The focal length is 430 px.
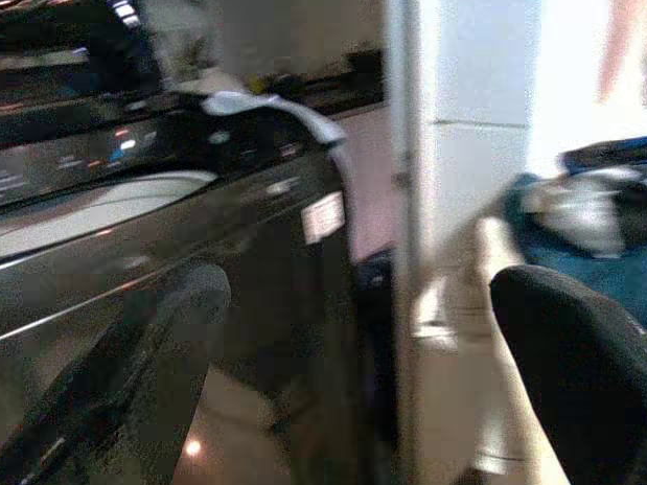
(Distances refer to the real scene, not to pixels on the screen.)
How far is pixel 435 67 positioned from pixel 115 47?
1.572ft

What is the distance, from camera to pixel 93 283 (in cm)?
34.7

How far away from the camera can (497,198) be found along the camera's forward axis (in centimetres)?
47.8

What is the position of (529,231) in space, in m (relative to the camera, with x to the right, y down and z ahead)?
(0.169, -0.009, 0.347)

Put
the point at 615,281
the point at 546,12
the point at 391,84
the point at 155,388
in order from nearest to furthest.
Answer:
the point at 155,388
the point at 615,281
the point at 546,12
the point at 391,84

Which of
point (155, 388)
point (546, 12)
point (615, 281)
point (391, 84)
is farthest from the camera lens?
point (391, 84)

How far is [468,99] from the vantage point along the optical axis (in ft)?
1.501

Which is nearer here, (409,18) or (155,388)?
(155,388)

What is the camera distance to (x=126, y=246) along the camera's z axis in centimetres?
36.0

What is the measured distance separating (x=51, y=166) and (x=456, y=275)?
60.6 cm

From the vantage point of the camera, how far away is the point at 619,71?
0.550 meters

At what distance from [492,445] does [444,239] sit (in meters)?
0.290

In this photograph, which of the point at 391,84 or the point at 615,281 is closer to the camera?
the point at 615,281

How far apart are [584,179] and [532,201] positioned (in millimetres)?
43

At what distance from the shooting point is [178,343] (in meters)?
0.074

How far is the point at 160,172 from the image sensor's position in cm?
75.1

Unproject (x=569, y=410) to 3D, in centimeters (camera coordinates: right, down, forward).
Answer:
(4.3, 2.9, 7.4)

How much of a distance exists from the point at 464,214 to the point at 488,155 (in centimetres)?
8.2

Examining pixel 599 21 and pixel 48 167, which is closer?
pixel 599 21

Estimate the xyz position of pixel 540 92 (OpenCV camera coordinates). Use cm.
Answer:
(21.3, -14.7, 41.3)

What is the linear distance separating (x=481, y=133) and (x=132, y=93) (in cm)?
54.1

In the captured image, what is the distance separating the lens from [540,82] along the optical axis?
0.407m

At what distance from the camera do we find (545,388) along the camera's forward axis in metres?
0.081
